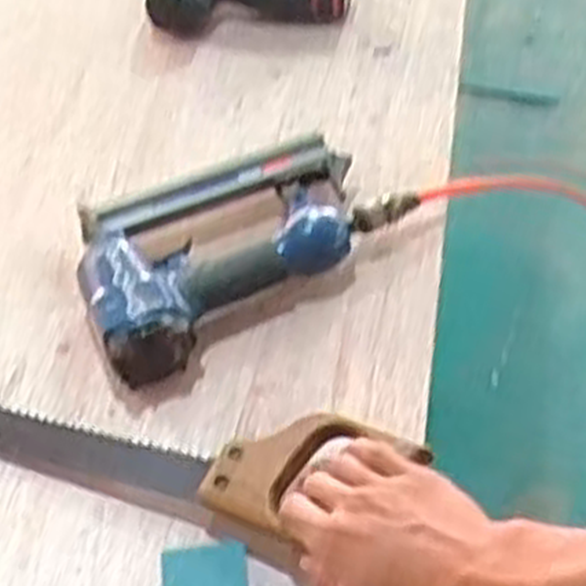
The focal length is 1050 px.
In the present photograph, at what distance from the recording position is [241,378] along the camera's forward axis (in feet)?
2.36

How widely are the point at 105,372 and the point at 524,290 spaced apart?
112.2 cm

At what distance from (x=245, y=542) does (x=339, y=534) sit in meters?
0.10

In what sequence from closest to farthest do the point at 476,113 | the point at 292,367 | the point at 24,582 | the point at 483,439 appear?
the point at 24,582 → the point at 292,367 → the point at 483,439 → the point at 476,113

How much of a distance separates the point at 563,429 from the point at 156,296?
111.4 cm

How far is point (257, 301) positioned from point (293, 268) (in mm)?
43

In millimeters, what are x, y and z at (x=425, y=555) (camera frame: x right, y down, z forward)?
(67, 133, 530)

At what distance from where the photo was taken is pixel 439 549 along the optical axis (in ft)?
1.74

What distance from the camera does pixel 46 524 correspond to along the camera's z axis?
0.66 metres

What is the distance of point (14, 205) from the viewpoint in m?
0.86

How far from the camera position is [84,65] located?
98.2cm

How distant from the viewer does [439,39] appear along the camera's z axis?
958 millimetres

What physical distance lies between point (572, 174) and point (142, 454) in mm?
1307

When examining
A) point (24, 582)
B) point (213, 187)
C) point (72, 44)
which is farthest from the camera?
point (72, 44)

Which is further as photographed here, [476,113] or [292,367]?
[476,113]

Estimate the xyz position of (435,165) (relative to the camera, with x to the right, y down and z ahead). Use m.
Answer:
(0.112, -0.100, 0.834)

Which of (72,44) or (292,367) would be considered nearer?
(292,367)

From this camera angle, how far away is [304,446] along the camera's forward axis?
64.2cm

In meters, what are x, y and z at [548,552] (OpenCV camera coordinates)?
(0.122, 0.125, 0.504)

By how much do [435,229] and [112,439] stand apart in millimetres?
294

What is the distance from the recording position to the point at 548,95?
2.10m

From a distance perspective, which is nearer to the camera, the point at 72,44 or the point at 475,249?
the point at 72,44

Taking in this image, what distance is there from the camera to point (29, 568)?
64.2 centimetres
